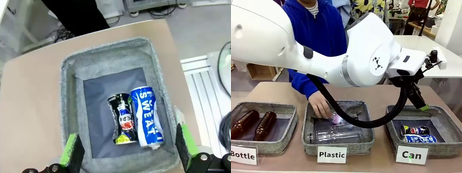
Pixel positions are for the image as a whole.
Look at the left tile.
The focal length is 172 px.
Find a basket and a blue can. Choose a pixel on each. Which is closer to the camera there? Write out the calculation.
Basket: pixel (110, 56), depth ~ 42.8 cm
Blue can: pixel (147, 123), depth ~ 33.9 cm
Comparison: 33.9 < 42.8
Answer: blue can
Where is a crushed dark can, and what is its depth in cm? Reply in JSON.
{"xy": [123, 119], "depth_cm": 35.2}
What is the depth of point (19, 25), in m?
1.386
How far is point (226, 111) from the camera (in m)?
0.474
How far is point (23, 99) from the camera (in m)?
0.480
